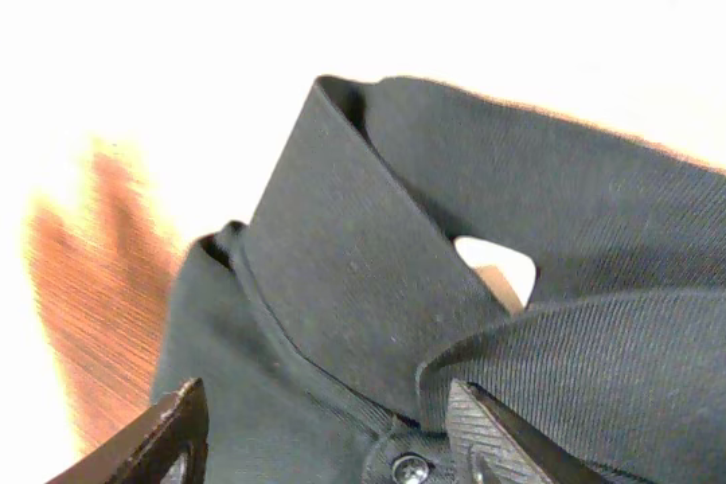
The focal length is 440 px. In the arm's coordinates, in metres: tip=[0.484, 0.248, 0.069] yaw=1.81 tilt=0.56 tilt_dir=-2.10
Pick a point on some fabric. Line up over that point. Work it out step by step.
Fabric: at (335, 313)
Spot straight below the gripper: (396, 348)
Error right in the image ≈ -0.023 m
Error up in the image ≈ 0.009 m
Image right, in the arm's axes = (cos(yaw), sin(yaw)) = (cos(1.81), sin(1.81)) = (-0.237, 0.972)
Image up, in the arm's axes = (-sin(yaw), cos(yaw)) = (-0.972, -0.237)
Move = error right × image right + error up × image up = -0.023 × (-0.237, 0.972) + 0.009 × (-0.972, -0.237) = (-0.003, -0.024) m
Target = tip + move = (0.484, 0.248) + (-0.003, -0.024) = (0.481, 0.224) m
Length of the move = √((-0.003)² + (-0.024)²) = 0.024 m
Lined up already (within 0.02 m)? 0.024 ≥ 0.02, so no
